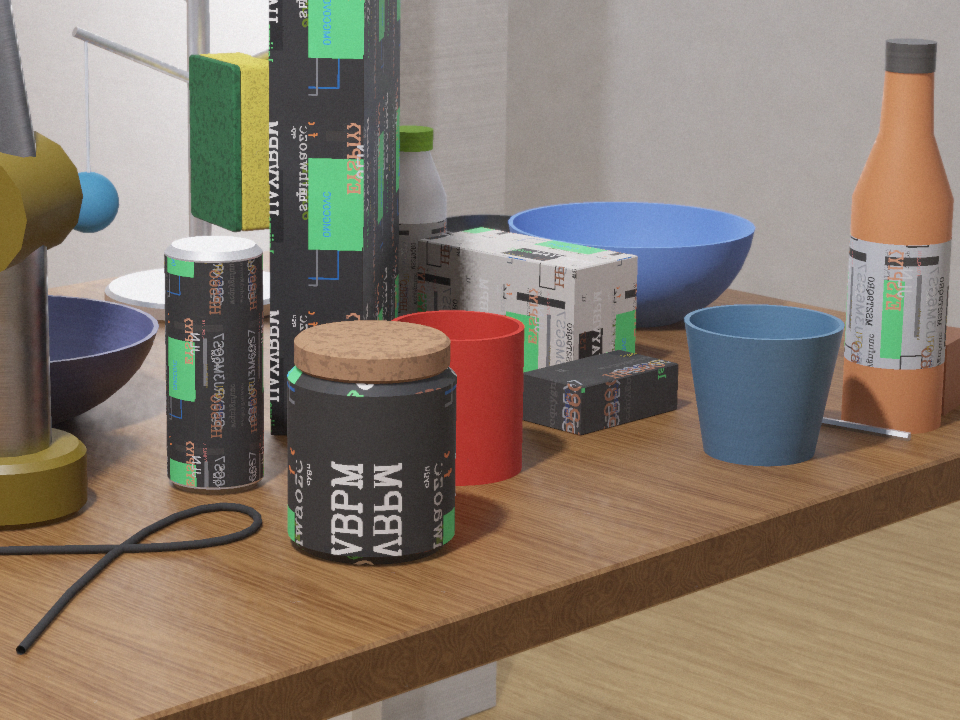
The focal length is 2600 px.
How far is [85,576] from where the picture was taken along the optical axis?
4.130ft

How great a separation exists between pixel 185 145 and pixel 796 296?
1.864 meters

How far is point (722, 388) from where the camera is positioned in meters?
1.471

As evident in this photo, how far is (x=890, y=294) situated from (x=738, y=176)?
2879 millimetres

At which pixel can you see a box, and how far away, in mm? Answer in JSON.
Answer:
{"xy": [599, 392], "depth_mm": 1542}

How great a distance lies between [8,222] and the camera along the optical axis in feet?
4.273

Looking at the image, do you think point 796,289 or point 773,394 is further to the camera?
point 796,289

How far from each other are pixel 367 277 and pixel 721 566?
0.972 ft

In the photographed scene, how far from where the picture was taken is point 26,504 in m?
1.339

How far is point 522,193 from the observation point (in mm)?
4379

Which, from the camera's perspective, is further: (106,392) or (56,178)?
(106,392)

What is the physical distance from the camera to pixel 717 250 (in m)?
1.774

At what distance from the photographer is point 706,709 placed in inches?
128.94

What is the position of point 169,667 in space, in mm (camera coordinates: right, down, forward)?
(-138, 136, 1152)

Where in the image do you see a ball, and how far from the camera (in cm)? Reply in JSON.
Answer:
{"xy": [96, 203], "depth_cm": 178.9}

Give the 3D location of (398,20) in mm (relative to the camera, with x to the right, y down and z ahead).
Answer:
(-52, -218, 1666)

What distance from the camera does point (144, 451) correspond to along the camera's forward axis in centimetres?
149.1

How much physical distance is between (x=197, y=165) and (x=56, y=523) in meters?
0.457

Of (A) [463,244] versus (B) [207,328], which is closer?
(B) [207,328]
